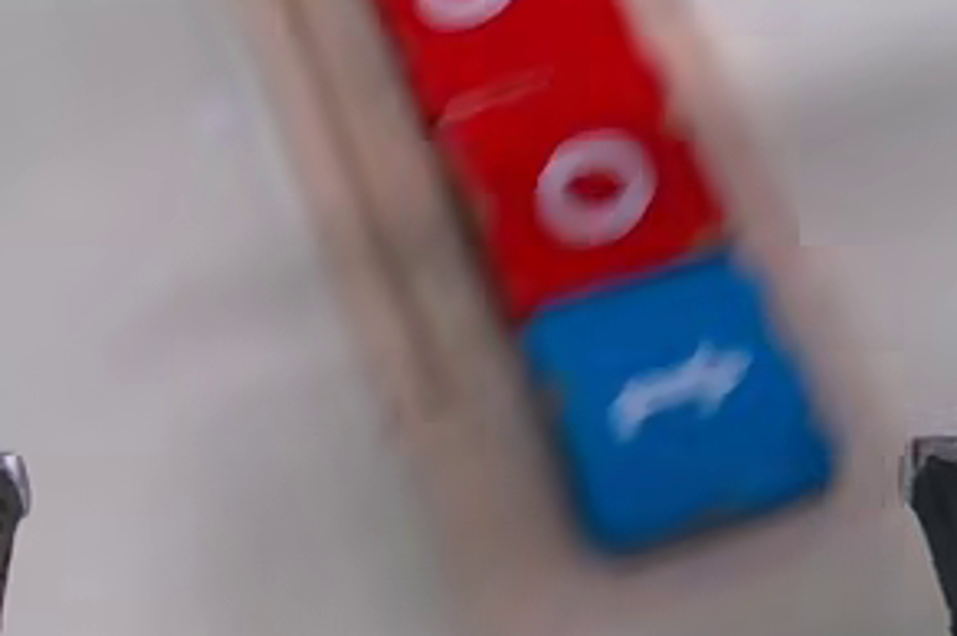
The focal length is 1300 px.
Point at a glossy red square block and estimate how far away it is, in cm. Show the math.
Pixel: (588, 191)
Edges: (476, 224), (691, 142)
Size in the image = sqrt((691 - 476)^2 + (224 - 142)^2) = 230 px
Physical size ≈ 3.0 cm
Depth = focal length * physical size / size in the image = 1300 * 3.0 / 230 = 17.0 cm
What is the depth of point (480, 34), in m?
0.18
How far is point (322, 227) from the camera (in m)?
0.18
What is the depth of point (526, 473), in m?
0.17
